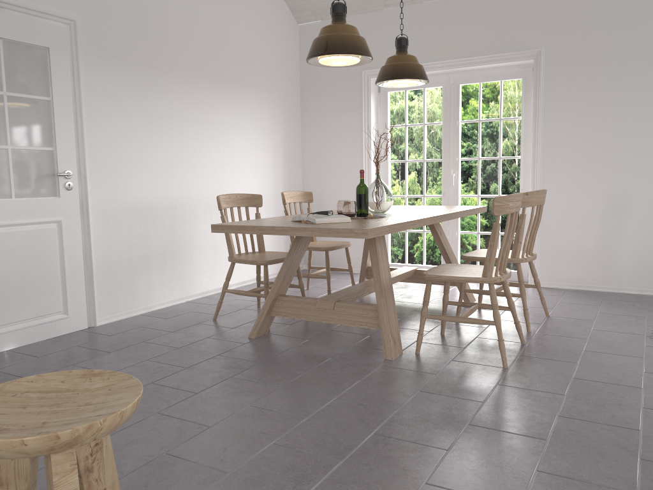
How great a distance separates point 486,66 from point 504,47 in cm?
25

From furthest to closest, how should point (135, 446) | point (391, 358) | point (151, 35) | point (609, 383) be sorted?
point (151, 35)
point (391, 358)
point (609, 383)
point (135, 446)

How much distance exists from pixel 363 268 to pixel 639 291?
230cm

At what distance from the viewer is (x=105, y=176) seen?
3984 millimetres

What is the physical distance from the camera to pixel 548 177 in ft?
16.3

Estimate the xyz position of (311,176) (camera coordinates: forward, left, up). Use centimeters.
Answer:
(616, 16, 75)

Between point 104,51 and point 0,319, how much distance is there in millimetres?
1912

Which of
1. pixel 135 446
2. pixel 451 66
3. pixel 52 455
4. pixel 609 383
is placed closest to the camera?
pixel 52 455

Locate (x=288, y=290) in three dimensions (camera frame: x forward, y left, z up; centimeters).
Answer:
(512, 34, -41)

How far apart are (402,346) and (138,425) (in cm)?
160

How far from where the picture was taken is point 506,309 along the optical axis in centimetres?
334

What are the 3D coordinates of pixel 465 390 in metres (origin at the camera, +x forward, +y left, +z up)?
(2.65, -0.65, -0.68)

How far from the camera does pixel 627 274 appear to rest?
15.5ft

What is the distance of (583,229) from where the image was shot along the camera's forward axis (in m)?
4.86

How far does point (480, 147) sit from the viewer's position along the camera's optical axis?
17.8ft

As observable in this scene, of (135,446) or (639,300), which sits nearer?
(135,446)

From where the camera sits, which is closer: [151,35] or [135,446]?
[135,446]

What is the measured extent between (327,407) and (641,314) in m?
2.73

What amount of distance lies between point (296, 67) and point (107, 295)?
326cm

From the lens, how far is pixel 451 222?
18.5ft

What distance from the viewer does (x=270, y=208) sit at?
572 cm

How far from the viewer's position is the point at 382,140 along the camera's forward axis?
19.4 ft

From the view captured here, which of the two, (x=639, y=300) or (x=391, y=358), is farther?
(x=639, y=300)
